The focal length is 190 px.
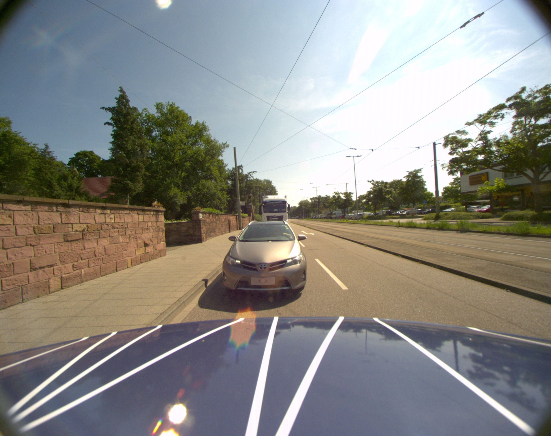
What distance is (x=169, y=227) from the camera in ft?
42.2

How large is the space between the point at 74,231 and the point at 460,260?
1078cm

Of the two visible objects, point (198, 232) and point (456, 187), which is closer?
point (198, 232)

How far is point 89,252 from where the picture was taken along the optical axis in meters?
4.82

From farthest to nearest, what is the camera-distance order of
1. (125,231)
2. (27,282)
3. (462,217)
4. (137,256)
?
1. (462,217)
2. (137,256)
3. (125,231)
4. (27,282)

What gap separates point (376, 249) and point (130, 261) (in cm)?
954

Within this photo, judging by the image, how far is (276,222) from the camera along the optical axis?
18.3 m

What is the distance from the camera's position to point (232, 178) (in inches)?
1447

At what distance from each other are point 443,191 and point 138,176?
6789 cm

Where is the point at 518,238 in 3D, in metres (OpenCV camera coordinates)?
(11.16, 0.84, 8.92)

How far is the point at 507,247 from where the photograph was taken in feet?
24.6

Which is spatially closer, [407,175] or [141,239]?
[141,239]

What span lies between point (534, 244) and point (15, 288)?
15.7 meters

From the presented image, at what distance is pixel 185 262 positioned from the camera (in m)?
7.35

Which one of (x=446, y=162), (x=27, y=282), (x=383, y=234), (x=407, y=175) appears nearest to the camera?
(x=27, y=282)

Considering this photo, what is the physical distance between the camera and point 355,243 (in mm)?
10912

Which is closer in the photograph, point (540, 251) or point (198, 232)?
point (540, 251)

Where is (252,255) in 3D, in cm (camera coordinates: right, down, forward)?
(-49, 73, 401)

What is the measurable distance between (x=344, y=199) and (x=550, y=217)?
4745 centimetres

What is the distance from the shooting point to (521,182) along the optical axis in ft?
73.7

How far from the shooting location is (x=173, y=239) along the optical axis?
12855 mm

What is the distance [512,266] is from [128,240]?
1121 centimetres

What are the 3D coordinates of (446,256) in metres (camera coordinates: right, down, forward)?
(5.99, 1.27, 6.81)
